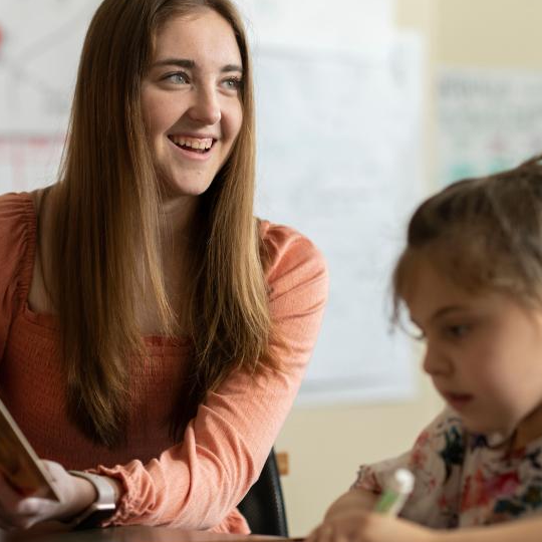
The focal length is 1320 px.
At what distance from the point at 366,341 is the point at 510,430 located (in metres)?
2.48

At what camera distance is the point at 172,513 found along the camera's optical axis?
5.02 ft

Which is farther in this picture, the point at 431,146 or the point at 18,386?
the point at 431,146

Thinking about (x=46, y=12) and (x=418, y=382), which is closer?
(x=46, y=12)

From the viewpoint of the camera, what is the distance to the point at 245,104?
1.87 m

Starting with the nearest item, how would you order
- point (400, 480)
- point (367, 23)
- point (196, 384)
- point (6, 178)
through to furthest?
point (400, 480) → point (196, 384) → point (6, 178) → point (367, 23)

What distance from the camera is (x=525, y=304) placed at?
1.12 m

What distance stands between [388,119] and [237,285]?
198cm

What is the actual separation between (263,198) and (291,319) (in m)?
1.46

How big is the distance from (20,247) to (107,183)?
150 mm

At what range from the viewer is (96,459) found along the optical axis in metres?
1.71

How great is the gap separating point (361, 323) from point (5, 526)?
2.33 metres

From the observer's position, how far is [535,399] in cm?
114

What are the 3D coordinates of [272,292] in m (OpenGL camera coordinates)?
(0.00, -0.03, -1.85)

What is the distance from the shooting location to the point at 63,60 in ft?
9.80

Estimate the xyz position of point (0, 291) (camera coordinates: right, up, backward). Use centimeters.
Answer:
(-37, -3, -179)

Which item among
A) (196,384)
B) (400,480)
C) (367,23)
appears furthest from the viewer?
(367,23)

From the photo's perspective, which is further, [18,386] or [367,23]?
[367,23]

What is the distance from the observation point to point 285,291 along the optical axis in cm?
185

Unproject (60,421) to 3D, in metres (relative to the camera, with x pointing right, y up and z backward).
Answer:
(-0.28, -0.20, -1.74)

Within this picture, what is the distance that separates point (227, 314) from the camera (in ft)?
5.82

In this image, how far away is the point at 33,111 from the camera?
2.95m

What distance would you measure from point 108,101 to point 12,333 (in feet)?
1.13
